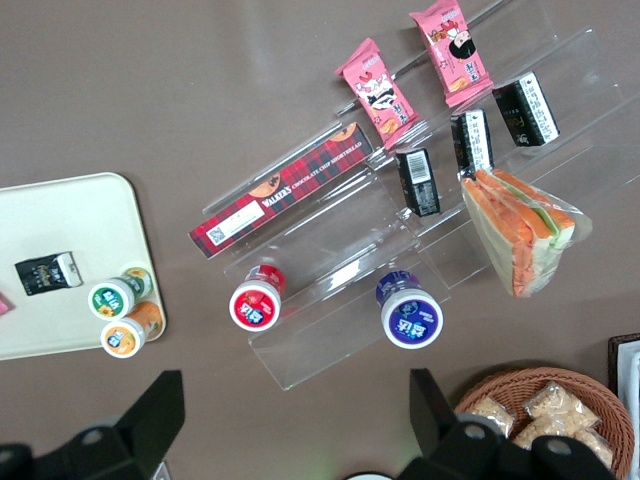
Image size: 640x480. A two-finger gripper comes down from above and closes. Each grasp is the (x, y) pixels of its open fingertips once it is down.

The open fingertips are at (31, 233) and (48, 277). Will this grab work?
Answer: No

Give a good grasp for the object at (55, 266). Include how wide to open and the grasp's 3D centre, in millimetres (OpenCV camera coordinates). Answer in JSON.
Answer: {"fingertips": [[45, 247], [61, 293]], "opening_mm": 73, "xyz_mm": [-414, 46, 583]}

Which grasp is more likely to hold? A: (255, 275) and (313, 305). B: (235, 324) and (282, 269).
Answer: B

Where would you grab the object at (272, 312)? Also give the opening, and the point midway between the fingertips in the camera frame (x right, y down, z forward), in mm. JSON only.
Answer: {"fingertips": [[230, 284], [288, 312]], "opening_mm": 75, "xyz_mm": [-75, 67, 448]}

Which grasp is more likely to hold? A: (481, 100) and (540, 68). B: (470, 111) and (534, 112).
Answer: A

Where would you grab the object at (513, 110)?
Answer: [[486, 113], [561, 114]]

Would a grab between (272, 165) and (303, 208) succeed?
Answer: Yes

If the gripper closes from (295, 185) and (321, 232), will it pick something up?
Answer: No

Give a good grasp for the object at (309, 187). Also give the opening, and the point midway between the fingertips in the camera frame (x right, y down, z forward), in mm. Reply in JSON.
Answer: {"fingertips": [[267, 169], [295, 211]], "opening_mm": 63, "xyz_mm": [-53, -62, 479]}

